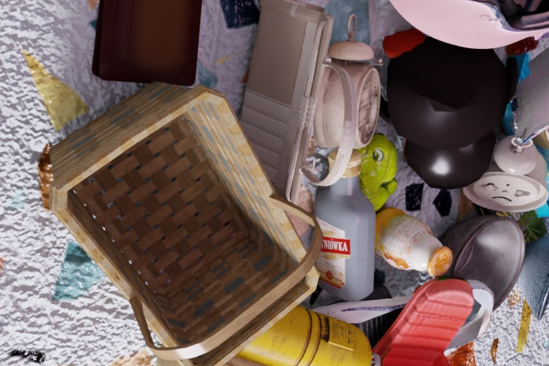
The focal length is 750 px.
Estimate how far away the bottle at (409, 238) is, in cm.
86.2
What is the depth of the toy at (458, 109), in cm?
82.4
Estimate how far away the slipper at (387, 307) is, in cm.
90.0
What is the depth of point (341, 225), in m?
0.785
